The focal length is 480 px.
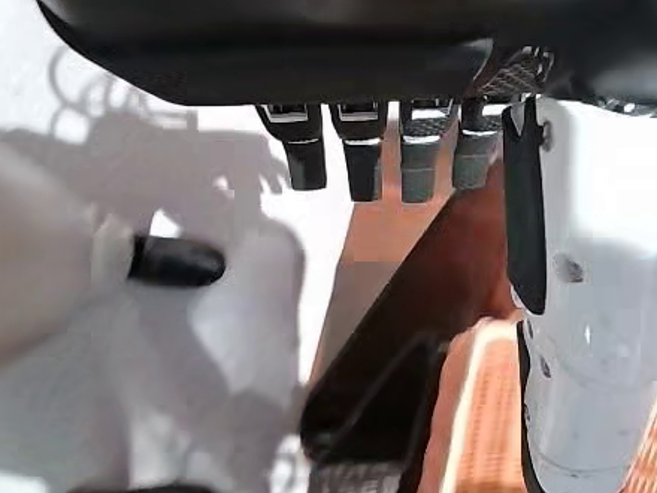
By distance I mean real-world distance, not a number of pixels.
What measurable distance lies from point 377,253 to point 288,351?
0.172 metres

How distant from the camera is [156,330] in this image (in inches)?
23.20

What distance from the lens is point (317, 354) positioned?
64.1 cm

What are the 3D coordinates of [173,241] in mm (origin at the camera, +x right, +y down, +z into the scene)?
(-167, -6, 558)

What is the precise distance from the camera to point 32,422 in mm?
562

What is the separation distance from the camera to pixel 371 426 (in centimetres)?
49.7

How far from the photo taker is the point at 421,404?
0.369 metres

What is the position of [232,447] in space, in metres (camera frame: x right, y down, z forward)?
(-0.114, 0.244, 0.616)

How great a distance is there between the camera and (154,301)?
0.587 metres

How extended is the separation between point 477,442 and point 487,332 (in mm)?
151

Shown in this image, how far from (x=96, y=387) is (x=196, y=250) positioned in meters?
0.185

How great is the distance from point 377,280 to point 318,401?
0.563 ft

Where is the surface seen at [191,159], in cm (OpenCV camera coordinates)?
(-15.9, -10.3, 59.3)

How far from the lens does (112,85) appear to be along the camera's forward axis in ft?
1.866

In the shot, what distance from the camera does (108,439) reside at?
0.580m

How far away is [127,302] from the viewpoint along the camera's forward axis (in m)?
0.580

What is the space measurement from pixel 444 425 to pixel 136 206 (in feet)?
1.370

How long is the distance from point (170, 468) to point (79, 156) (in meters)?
0.368
